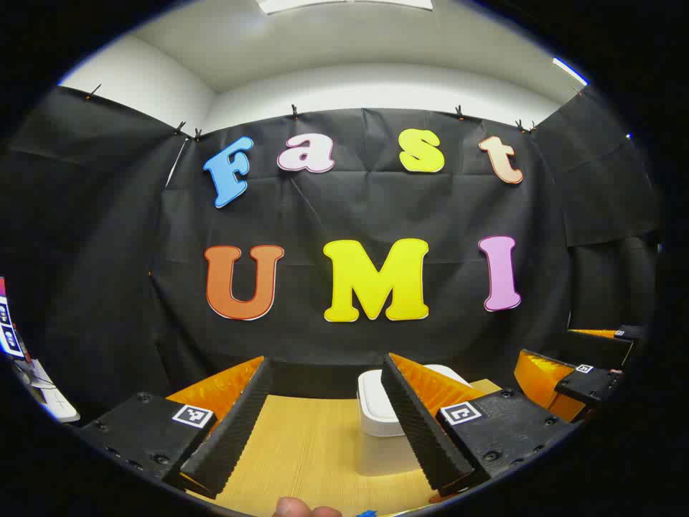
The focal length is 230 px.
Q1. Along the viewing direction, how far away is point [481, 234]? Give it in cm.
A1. 72.1

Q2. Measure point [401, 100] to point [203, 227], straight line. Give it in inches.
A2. 44.9

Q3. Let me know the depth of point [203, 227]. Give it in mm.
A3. 731

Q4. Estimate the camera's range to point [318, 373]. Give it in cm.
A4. 63.9

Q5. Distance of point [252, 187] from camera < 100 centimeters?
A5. yes

